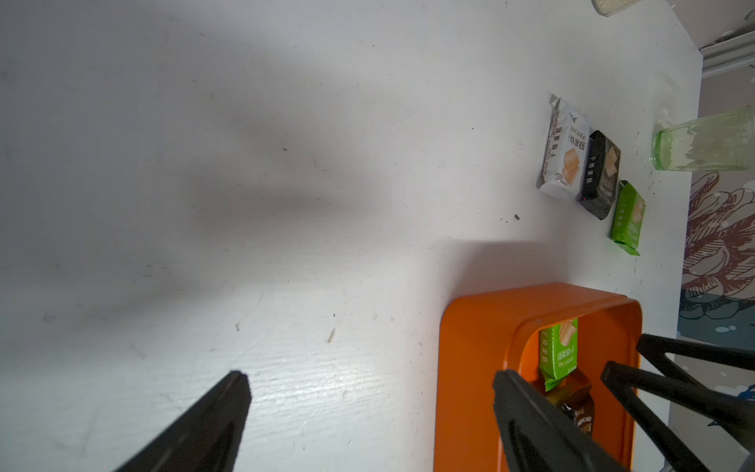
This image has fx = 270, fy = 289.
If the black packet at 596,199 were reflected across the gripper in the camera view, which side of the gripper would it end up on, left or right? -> left
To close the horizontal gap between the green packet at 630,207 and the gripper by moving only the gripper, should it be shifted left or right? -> right
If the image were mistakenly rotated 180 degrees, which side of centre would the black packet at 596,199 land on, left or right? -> left
